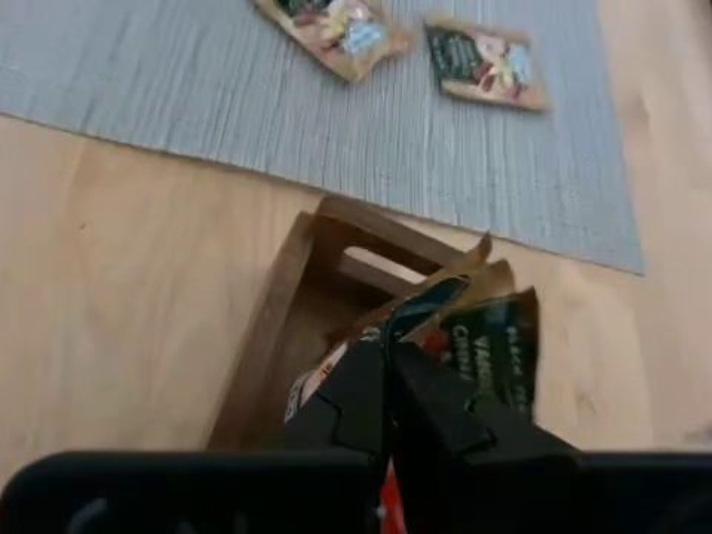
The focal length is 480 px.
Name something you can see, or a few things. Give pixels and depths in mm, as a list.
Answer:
- dark green sachet [481, 344]: 123 mm

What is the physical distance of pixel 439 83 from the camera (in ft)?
0.910

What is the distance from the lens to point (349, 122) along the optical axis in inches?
9.66

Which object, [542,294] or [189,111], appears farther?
[542,294]

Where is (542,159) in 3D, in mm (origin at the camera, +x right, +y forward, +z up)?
(109, 284, 63)

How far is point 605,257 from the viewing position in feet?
0.891

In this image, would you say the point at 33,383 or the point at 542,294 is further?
the point at 542,294

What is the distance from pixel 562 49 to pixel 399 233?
24.0cm

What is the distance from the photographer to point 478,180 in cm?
26.1

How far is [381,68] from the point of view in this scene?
26.7 cm

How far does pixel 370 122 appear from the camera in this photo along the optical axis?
0.250 m

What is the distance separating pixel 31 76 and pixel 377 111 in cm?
16.0

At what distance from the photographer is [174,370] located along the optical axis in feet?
0.568

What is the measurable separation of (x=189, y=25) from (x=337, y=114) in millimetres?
85

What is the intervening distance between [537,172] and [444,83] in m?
0.074

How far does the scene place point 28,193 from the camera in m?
0.178

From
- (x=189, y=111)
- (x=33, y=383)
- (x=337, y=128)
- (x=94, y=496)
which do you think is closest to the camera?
(x=94, y=496)

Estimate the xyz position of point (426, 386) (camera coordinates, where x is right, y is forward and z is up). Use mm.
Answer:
(11, 77, -19)
